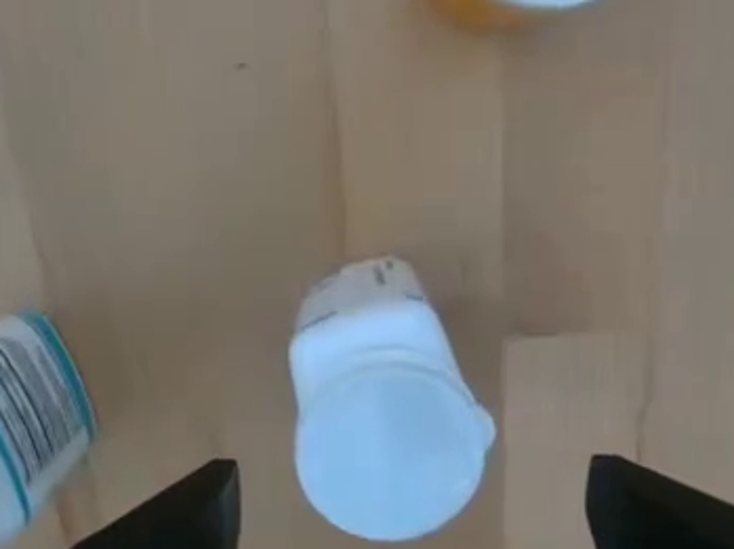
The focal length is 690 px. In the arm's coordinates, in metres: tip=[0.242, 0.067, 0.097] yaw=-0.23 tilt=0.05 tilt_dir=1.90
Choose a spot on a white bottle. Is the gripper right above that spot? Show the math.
White bottle: pixel (388, 423)
Where the gripper would land: (410, 431)
Gap right in the picture ~ -0.004 m
Gap up in the picture ~ 0.001 m
Picture right, in the arm's axes = (cos(yaw), sin(yaw)) = (cos(-0.23), sin(-0.23)) = (0.974, -0.228)
Picture up, in the arm's axes = (-sin(yaw), cos(yaw)) = (0.228, 0.974)
Move = gap right * picture right + gap up * picture up = -0.004 * (0.974, -0.228) + 0.001 * (0.228, 0.974) = (-0.004, 0.002) m
New position = tip + move = (0.242, 0.067) + (-0.004, 0.002) = (0.238, 0.069) m
Length of the move = sqrt((-0.004)**2 + 0.002**2) = 0.004 m
Lined up (within 0.02 m)? 0.004 < 0.02, so yes
